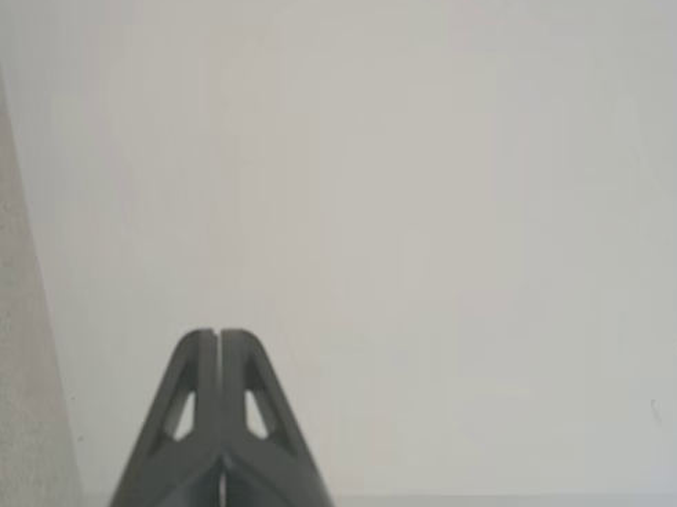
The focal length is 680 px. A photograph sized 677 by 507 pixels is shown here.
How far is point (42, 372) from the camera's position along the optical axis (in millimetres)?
442

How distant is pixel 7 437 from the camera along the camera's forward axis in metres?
0.36

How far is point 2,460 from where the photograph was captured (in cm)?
35.3

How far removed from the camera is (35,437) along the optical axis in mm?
421
